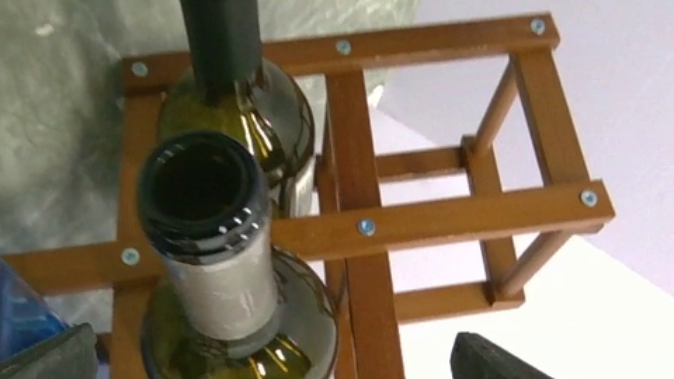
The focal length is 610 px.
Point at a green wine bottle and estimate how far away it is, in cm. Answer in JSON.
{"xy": [240, 326], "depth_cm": 17.3}
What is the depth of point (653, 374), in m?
0.594
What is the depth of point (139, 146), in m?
0.293
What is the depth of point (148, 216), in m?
0.124
